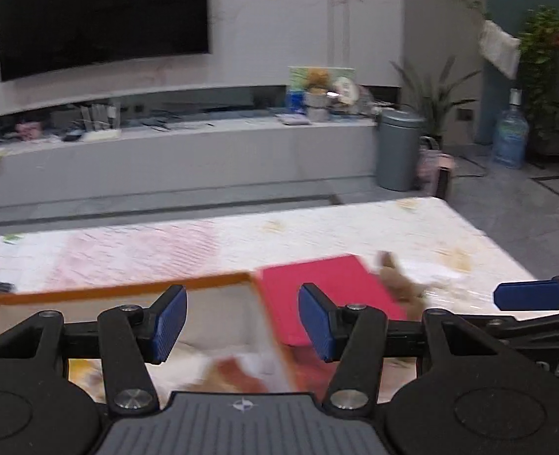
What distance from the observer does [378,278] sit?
1.218ft

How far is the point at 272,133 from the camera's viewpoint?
5.884 feet

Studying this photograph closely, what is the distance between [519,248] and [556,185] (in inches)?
46.37

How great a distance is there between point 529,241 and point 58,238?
1767 millimetres

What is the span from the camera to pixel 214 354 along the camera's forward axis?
408mm

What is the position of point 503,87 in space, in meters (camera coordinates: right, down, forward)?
(1.703, -1.003, 2.243)

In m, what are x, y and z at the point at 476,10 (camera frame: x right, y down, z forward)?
(1.401, -1.439, 1.934)

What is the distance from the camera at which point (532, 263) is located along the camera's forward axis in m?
1.26

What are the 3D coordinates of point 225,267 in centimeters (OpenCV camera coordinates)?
(-8.3, 6.3, 57.2)

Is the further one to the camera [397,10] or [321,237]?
[397,10]

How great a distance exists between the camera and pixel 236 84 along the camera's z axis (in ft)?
6.16

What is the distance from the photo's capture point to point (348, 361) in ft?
0.25

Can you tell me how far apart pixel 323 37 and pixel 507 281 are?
1.74 metres

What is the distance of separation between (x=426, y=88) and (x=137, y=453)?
2.43 metres

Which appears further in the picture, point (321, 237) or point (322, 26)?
point (322, 26)

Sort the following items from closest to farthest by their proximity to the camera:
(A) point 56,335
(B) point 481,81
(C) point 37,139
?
(A) point 56,335 → (C) point 37,139 → (B) point 481,81

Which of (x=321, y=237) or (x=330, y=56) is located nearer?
(x=321, y=237)

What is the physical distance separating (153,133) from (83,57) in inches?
22.15

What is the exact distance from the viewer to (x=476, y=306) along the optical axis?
1.613ft

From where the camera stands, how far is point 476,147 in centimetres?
242.8

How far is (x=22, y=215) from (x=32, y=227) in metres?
0.19

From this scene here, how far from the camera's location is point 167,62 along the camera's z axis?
1.73m

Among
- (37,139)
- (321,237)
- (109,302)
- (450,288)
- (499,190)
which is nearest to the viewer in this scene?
(109,302)
